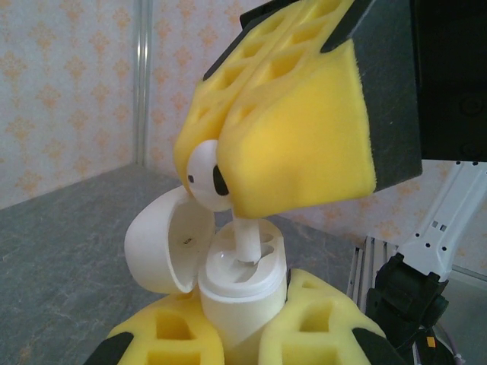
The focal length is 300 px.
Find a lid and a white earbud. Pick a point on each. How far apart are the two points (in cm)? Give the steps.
Lid: at (160, 264), depth ≈ 6.9 cm
White earbud: at (208, 188), depth ≈ 6.3 cm
Gap in the image plane ≈ 2.1 cm
Depth gap = 6.9 - 6.3 = 0.6 cm
Straight-line distance = √(gap in the image plane² + depth gap²) = √(2.1² + 0.6²) = 2.2 cm
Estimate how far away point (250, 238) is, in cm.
7.4
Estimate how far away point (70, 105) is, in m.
0.723
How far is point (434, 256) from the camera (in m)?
0.390
